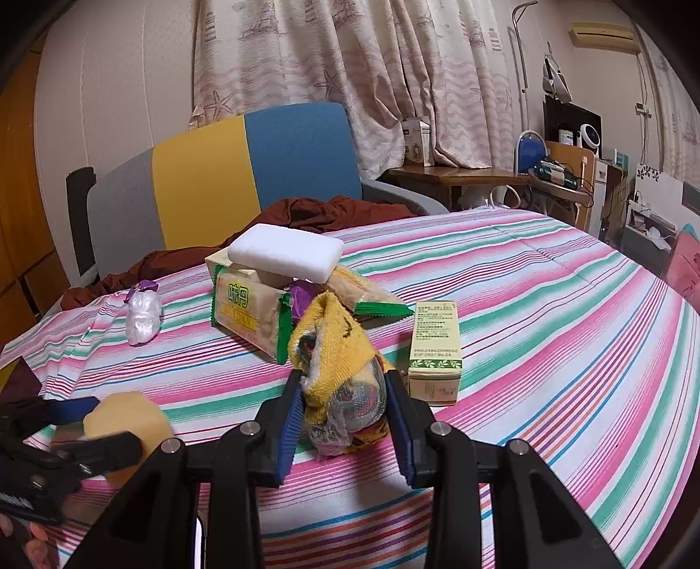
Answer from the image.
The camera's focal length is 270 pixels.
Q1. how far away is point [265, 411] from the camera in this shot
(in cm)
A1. 8.7 centimetres.

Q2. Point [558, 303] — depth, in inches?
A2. 8.4 inches.

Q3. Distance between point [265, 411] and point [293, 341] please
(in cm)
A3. 5.7 centimetres.

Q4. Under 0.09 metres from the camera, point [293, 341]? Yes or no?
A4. No.

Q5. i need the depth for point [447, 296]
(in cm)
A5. 25.0 centimetres.

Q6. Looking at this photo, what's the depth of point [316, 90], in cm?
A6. 87.9 centimetres.

